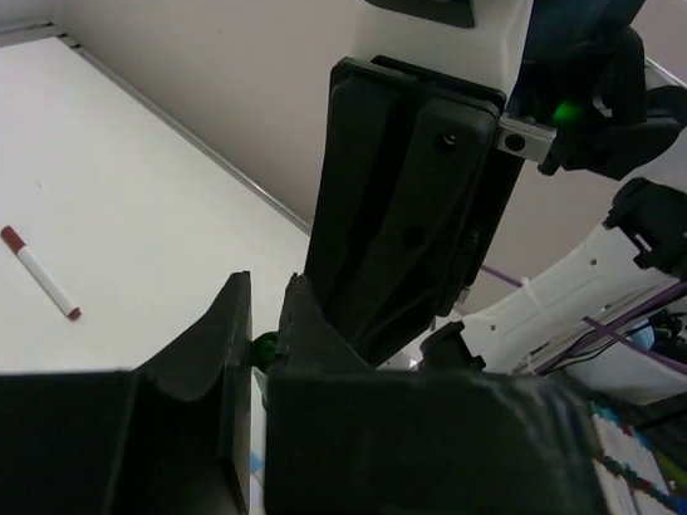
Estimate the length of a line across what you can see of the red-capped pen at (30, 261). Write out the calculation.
True size ~ 12.3 cm
Endpoints: (3, 228), (77, 318)
Size in pixels = sqrt((77 - 3)**2 + (318 - 228)**2) = 117 px
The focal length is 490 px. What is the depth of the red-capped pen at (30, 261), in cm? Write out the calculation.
Depth = focal length * true size / size in pixels = 490 * 12.3 / 117 = 51.5 cm
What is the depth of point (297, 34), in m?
0.770
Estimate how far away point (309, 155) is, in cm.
86.3
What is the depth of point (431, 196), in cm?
16.2
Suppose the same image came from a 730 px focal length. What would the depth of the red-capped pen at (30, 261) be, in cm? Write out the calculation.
Depth = focal length * true size / size in pixels = 730 * 12.3 / 117 = 76.7 cm
